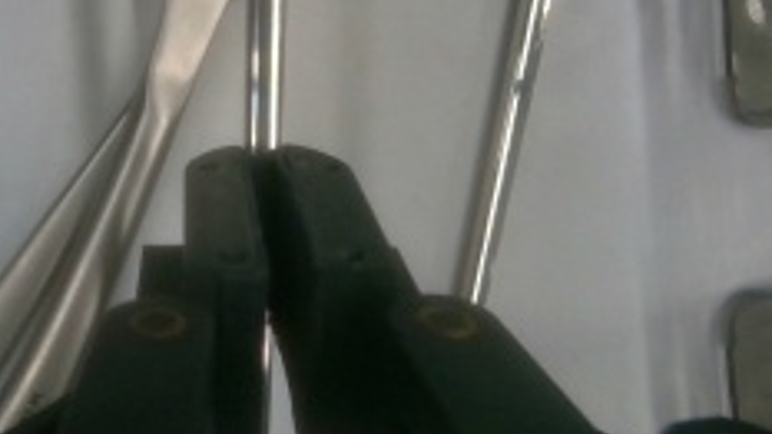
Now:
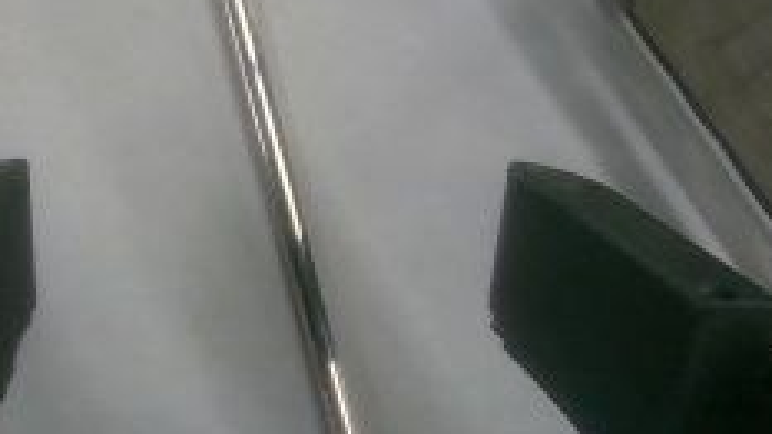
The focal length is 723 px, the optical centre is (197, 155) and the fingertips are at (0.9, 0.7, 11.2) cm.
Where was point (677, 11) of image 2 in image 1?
[765, 374]
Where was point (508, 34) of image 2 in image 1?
[644, 326]
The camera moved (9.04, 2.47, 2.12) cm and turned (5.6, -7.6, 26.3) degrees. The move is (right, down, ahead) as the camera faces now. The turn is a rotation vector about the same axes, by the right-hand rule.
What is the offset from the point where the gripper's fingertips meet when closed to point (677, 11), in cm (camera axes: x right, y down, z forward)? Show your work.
Match in image 1: (765, 374)
Lens distortion: small
Without the rotation = (765, 374) rotated by (-5.6, 7.6, -26.3) degrees = (1014, 141)
Shift in x = 1014 − 677 = 337 px
Pixels from centre = 1014 − 197 = 817 px
Depth = (focal length × move right − pixels from centre × move ahead) / shift = (723 × 9.04 − 817 × 2.12) / 337 = (6535.92 − 1732.04) / 337 = 4803.88 / 337 = 14.3 cm
Right of the camera = (x − centre x) × depth / focal length = (677 − 197) × 14.3 / 723 = 9.5 cm
Down from the camera = (y − centre y) × depth / focal length = (11 − 155) × 14.3 / 723 = -2.8 cm
Offset = (right, down, depth) − fingertips = (9.5, -2.8, 14.3) − (0.9, 0.7, 11.2) = (8.6, -3.5, 3.1) cm
Between the fingers? no
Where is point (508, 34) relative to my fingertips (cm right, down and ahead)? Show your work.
Match in image 1: (644, 326)
Lens distortion: small
Without the rotation = (644, 326) rotated by (-5.6, 7.6, -26.3) degrees = (846, 154)
Shift in x = 846 − 508 = 338 px
Pixels from centre = 846 − 197 = 649 px
Depth = (focal length × move right − pixels from centre × move ahead) / shift = (723 × 9.04 − 649 × 2.12) / 338 = (6535.92 − 1375.88) / 338 = 5160.04 / 338 = 15.3 cm
Right of the camera = (x − centre x) × depth / focal length = (508 − 197) × 15.3 / 723 = 6.6 cm
Down from the camera = (y − centre y) × depth / focal length = (34 − 155) × 15.3 / 723 = -2.6 cm
Offset = (right, down, depth) − fingertips = (6.6, -2.6, 15.3) − (0.9, 0.7, 11.2) = (5.7, -3.3, 4.1) cm
Between the fingers? no
